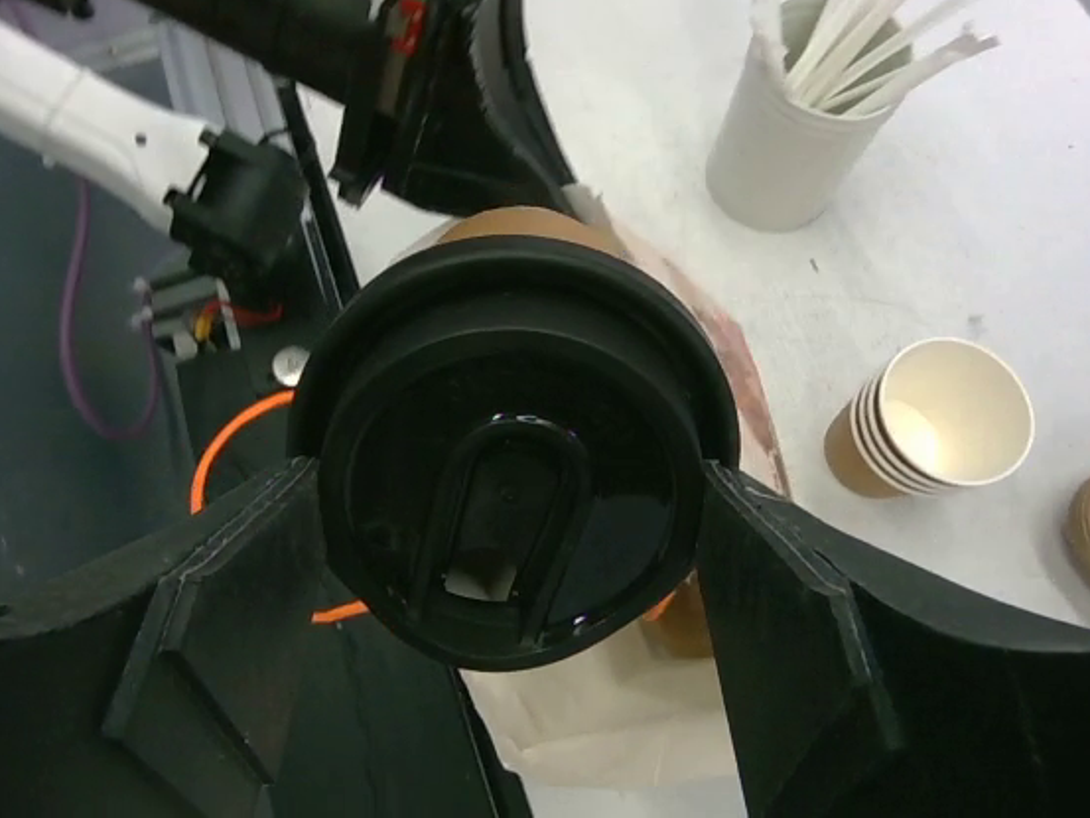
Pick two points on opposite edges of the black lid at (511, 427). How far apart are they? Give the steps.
Physical size ≈ 8.1 cm
Endpoints: (447, 242), (587, 647)
Apparent size = √((587 − 447)² + (647 − 242)²) = 429 px
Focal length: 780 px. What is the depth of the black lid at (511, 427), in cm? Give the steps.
Distance = focal length × physical size / apparent size = 780 × 8.1 / 429 = 14.7 cm
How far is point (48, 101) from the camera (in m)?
0.45
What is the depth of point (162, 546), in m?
0.09
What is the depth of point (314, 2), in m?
0.26
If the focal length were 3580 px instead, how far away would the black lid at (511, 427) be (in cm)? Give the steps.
Distance = focal length × physical size / apparent size = 3580 × 8.1 / 429 = 67.6 cm
